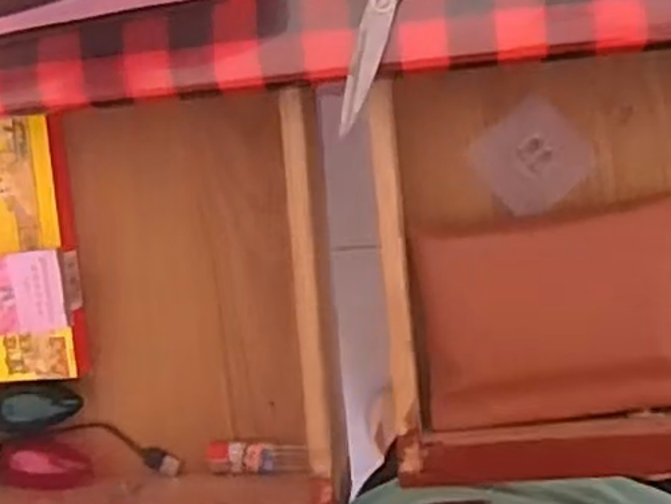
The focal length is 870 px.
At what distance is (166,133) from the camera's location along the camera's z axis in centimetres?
58.9

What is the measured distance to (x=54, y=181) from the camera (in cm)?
57.7

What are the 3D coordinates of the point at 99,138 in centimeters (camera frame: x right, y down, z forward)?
(-16.1, -7.7, 59.0)

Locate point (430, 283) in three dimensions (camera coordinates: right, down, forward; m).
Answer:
(0.059, 0.020, 0.545)

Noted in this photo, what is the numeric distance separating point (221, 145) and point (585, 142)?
24.0 cm

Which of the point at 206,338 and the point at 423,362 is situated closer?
the point at 423,362

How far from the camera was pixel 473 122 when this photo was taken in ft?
1.860

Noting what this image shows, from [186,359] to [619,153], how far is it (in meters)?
0.321

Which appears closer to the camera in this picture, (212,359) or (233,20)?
(233,20)

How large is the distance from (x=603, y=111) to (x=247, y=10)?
0.244m

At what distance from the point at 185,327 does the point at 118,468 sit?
0.111 meters

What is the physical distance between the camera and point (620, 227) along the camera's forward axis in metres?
0.550

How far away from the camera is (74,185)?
59.4 cm

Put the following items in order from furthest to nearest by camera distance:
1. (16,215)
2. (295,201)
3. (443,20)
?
(16,215) > (295,201) > (443,20)

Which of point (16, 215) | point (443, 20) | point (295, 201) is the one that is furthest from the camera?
point (16, 215)

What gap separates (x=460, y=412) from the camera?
0.536m

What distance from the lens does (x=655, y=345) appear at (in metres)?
0.530

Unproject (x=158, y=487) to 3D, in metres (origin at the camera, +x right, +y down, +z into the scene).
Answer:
(-0.124, 0.165, 0.608)

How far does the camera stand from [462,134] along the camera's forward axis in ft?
1.865

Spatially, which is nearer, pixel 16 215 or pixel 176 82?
pixel 176 82

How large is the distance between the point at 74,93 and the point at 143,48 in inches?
1.81

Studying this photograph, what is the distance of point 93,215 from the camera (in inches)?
23.62

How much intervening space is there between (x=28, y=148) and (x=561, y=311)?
1.179ft
